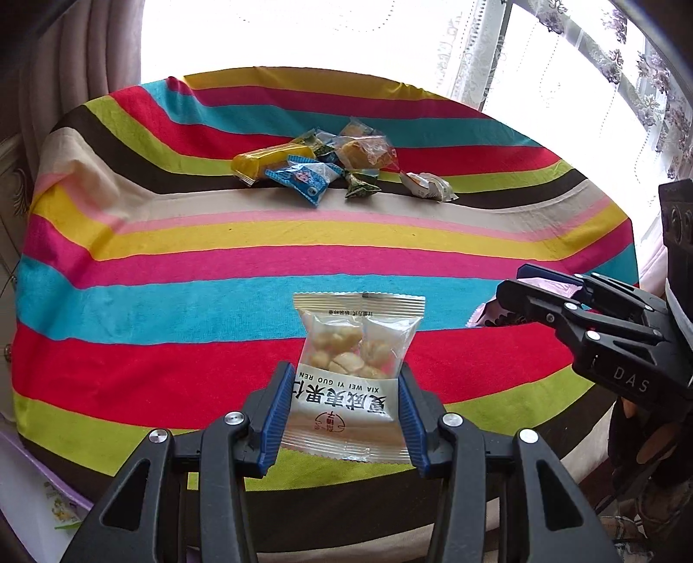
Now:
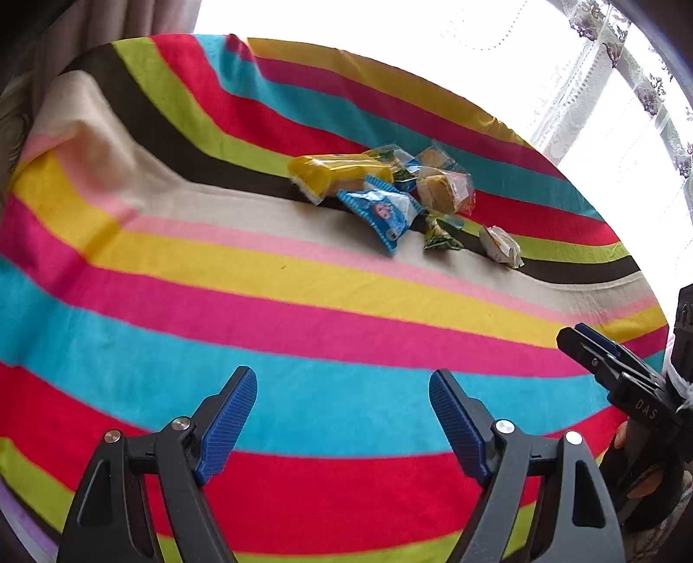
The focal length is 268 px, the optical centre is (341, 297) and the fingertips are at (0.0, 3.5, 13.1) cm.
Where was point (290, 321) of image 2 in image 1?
[234, 258]
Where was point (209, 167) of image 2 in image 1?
[172, 181]
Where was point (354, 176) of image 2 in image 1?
[278, 159]
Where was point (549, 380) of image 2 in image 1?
[489, 280]
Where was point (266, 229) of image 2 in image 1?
[217, 210]
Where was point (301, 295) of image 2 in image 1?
[243, 242]
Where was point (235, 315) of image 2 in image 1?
[197, 262]
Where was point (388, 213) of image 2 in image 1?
[307, 177]
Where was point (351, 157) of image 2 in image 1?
[278, 147]
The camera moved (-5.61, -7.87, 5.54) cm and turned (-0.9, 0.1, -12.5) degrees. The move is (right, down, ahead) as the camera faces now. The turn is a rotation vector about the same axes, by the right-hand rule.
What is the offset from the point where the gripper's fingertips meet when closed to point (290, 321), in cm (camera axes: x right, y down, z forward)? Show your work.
Same point in image 1: (234, 258)
Lens distortion: small
Corrected for the turn = (234, 258) rotated by (0.9, -0.1, 12.5) degrees = (245, 231)
Parallax in y = 231 - 321 = -90 px
Pixels from centre = 231 - 297 = -66 px
Depth = (focal length × move down - pixels from centre × move ahead) / parallax = (268 × (-7.87) - (-66) × 5.54) / (-90) = (-2109.16 - (-365.64)) / (-90) = -1743.52 / (-90) = 19.4 cm
Right of the camera = (x - centre x) × depth / focal length = (290 - 341) × 19.4 / 268 = -3.7 cm
Down from the camera = (y - centre y) × depth / focal length = (321 - 297) × 19.4 / 268 = 1.7 cm
From the fingertips = (right, down, depth) - fingertips = (-3.7, 1.7, 19.4) - (0.0, 3.5, 13.1) = (-3.7, -1.8, 6.3) cm
Would closing now pinch that exact spot? no
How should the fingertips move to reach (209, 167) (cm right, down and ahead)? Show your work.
Same point in image 1: (172, 181)
Lens distortion: too large to triangulate
Depth ≈ 24.8 cm
Right of the camera ≈ -14.9 cm
Down from the camera ≈ -14.7 cm
From the fingertips = (right, down, depth) - fingertips = (-14.9, -14.7, 24.8) - (0.0, 3.5, 13.1) = (-14.9, -18.2, 11.7) cm
Would closing now pinch that exact spot? no
